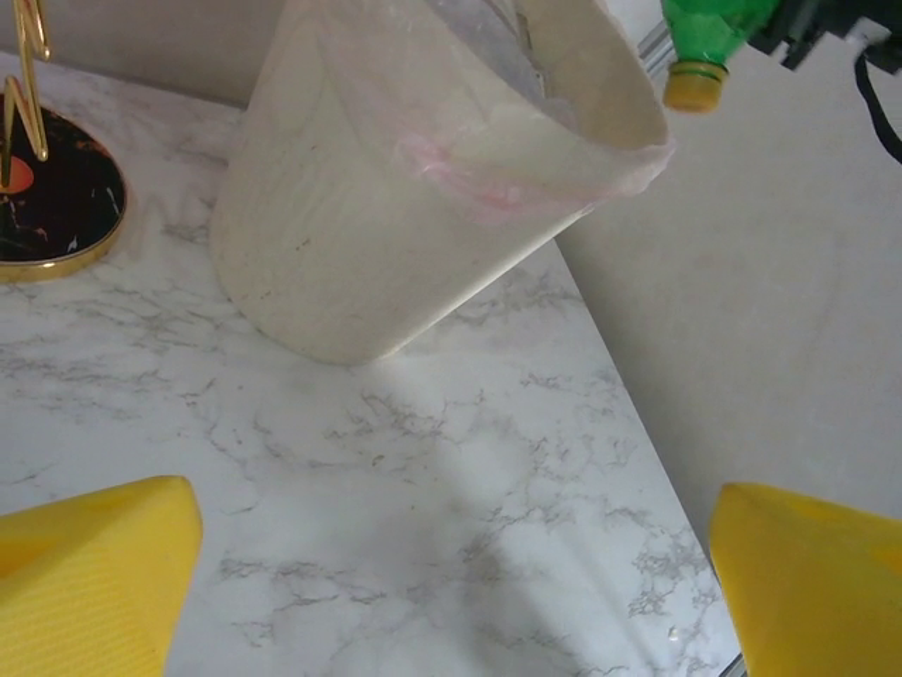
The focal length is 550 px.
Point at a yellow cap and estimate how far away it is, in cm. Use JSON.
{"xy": [696, 81], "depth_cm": 30.2}
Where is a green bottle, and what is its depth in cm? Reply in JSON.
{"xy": [709, 28], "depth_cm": 29.3}
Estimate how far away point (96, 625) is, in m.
0.071
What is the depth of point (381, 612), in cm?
40.8
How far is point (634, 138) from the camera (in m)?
0.394
